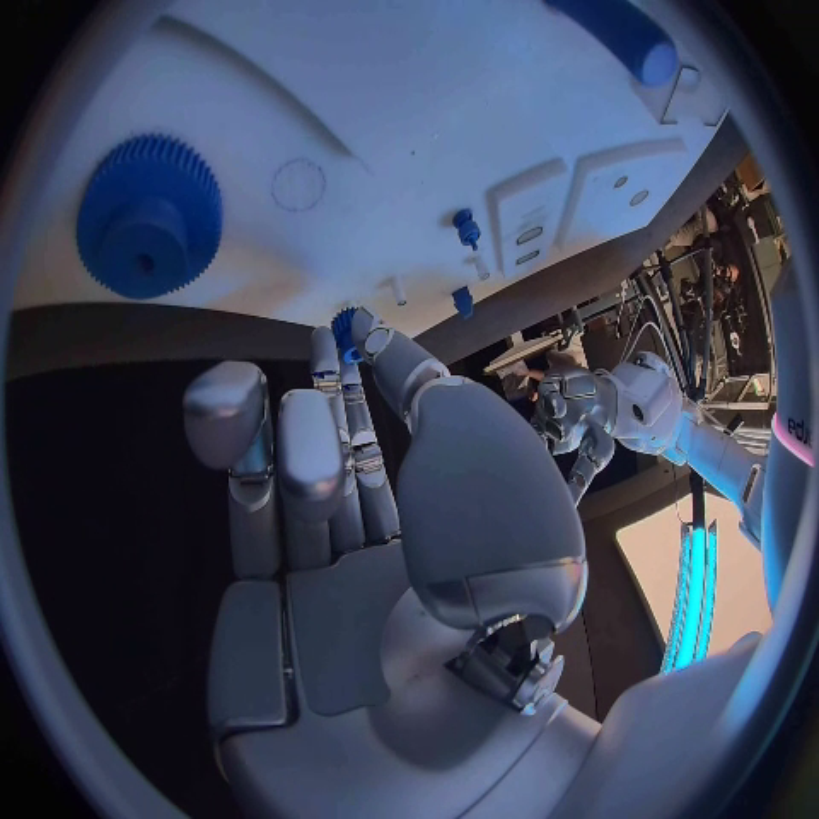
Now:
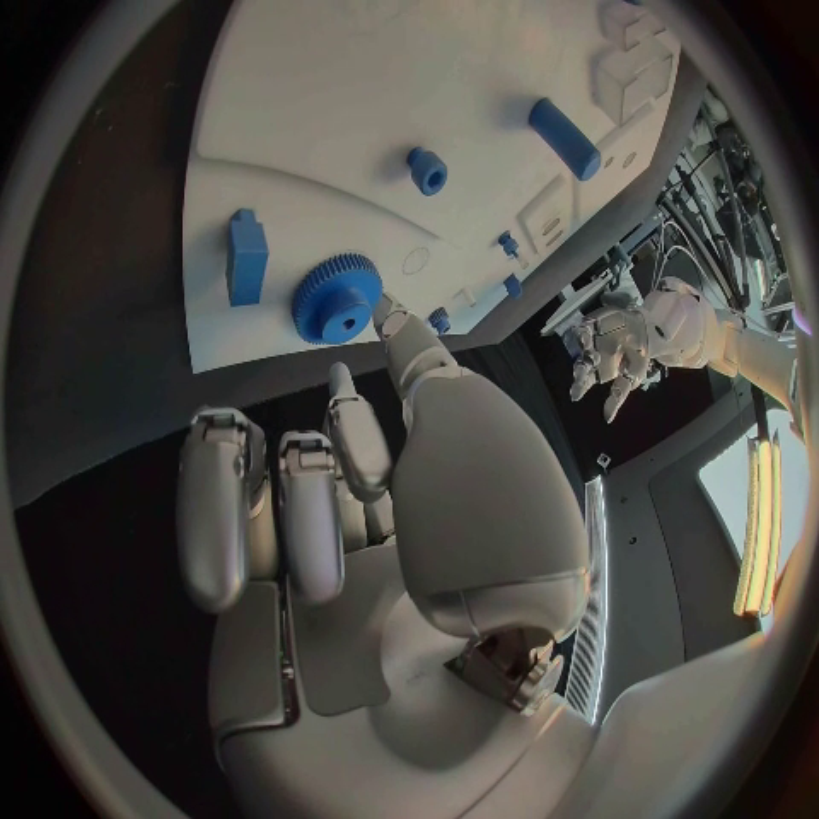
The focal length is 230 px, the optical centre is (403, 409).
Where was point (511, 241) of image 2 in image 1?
[471, 224]
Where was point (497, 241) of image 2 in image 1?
[452, 219]
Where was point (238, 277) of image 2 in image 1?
moved
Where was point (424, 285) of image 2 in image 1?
[322, 245]
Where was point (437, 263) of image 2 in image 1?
[345, 210]
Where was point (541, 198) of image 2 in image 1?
[529, 179]
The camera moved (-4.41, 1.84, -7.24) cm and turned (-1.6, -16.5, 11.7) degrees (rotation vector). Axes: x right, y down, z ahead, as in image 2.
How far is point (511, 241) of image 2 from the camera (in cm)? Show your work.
In image 1: (471, 224)
Lens distortion: too large to triangulate
Depth by eye ≈ 17.7 cm
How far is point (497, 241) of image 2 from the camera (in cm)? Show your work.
In image 1: (452, 219)
Lens distortion: too large to triangulate
Depth by eye ≈ 18.6 cm
